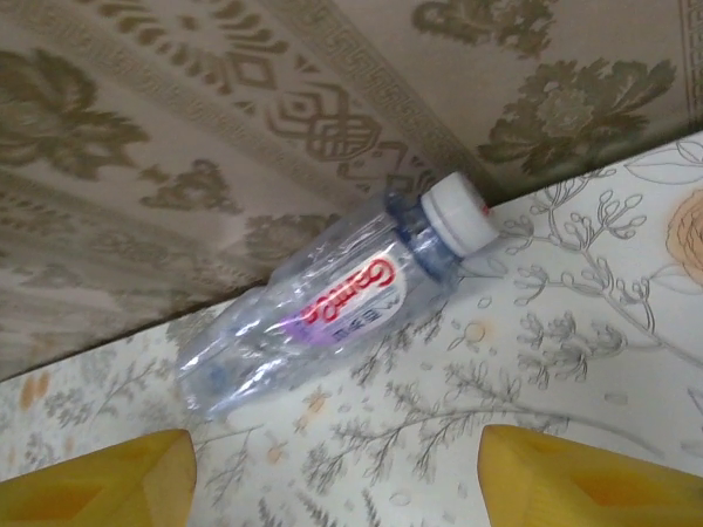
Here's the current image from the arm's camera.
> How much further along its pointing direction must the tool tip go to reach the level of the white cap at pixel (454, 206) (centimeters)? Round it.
10cm.
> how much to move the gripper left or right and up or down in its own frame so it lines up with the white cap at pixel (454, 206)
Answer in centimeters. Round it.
Right: 5cm, then up: 2cm.
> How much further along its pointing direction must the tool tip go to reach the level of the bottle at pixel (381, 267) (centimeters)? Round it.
10cm.
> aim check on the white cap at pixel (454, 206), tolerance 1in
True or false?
False
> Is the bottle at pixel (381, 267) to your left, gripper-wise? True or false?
False
